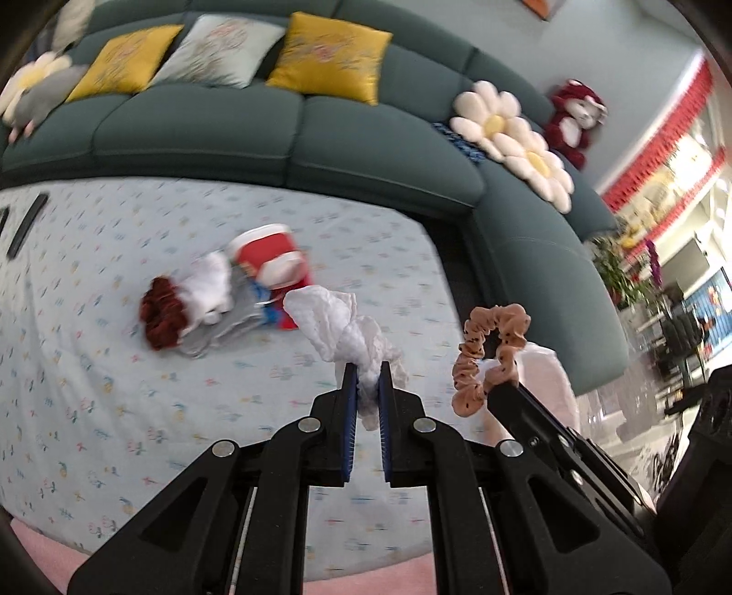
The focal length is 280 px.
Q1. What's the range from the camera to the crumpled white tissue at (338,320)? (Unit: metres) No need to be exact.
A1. 0.13 metres

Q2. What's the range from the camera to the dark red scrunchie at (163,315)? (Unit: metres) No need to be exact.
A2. 0.24 metres

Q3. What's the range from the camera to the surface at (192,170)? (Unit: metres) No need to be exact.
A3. 0.66 metres

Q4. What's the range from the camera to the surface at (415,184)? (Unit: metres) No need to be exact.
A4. 0.87 metres

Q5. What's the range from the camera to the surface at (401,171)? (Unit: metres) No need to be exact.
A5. 0.83 metres

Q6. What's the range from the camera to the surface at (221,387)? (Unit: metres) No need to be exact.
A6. 0.26 metres

